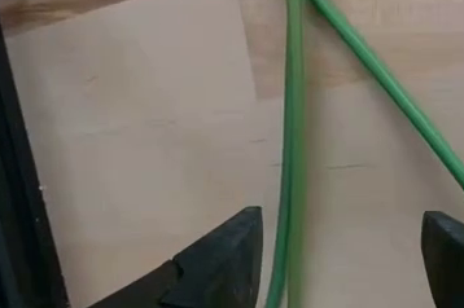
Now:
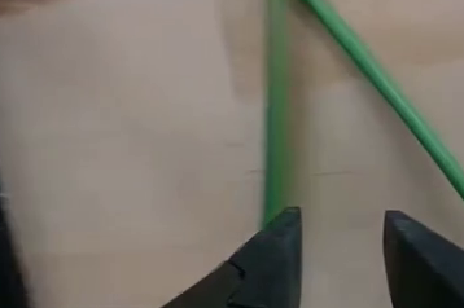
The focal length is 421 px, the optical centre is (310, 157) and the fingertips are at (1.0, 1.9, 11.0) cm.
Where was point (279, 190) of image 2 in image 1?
[298, 183]
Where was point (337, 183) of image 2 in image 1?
[352, 176]
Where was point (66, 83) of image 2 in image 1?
[100, 85]
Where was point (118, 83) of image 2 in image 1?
[148, 85]
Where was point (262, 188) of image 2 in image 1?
[282, 180]
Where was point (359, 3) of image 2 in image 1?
[369, 13]
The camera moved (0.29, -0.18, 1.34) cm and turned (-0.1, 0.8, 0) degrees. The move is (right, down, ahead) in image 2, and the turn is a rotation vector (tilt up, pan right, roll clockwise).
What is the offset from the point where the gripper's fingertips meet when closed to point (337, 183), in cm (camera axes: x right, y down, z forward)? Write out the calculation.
In image 1: (352, 176)
Lens distortion: small
Without the rotation = (352, 176) rotated by (0.1, -0.8, 0) degrees = (346, 175)
Disparity in x = 346 - 337 = 9 px, too small to triangulate
Depth ≈ 12.2 cm
Right of the camera = (x - centre x) * depth / focal length = (337 - 310) * 12.2 / 421 = 0.8 cm
Down from the camera = (y - centre y) * depth / focal length = (183 - 157) * 12.2 / 421 = 0.8 cm
Offset = (right, down, depth) - fingertips = (0.8, 0.8, 12.2) - (1.0, 1.9, 11.0) = (-0.2, -1.1, 1.2) cm
Between the fingers? no
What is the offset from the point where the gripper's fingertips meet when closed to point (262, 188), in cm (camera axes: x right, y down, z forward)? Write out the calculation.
In image 1: (282, 180)
Lens distortion: small
Without the rotation = (282, 180) rotated by (0.1, -0.8, 0) degrees = (276, 179)
Disparity in x = 276 - 262 = 14 px
Pixels from centre = 276 - 310 = -34 px
Depth = (focal length * move right - pixels from centre * move ahead) / disparity = (421 * 0.29 - (-34) * 1.34) / 14 = (122.09 - (-45.56)) / 14 = 167.65 / 14 = 12.0 cm
Right of the camera = (x - centre x) * depth / focal length = (262 - 310) * 12.0 / 421 = -1.4 cm
Down from the camera = (y - centre y) * depth / focal length = (188 - 157) * 12.0 / 421 = 0.9 cm
Offset = (right, down, depth) - fingertips = (-1.4, 0.9, 12.0) - (1.0, 1.9, 11.0) = (-2.4, -1.0, 1.0) cm
Between the fingers? maybe
